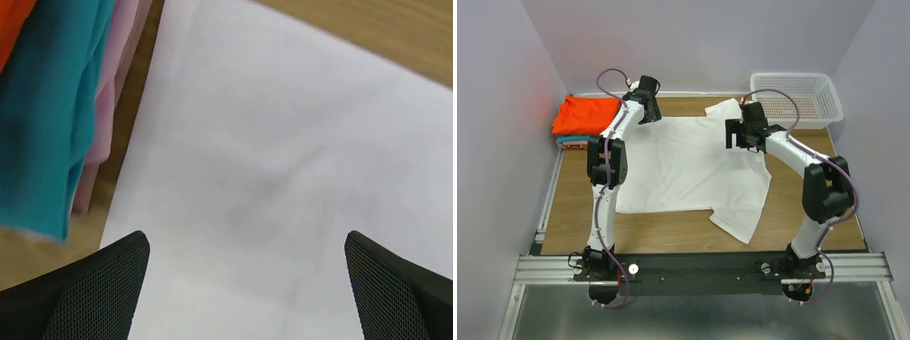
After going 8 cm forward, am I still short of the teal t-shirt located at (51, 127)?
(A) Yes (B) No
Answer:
(B)
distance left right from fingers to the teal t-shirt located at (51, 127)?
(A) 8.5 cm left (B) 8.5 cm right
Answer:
(A)
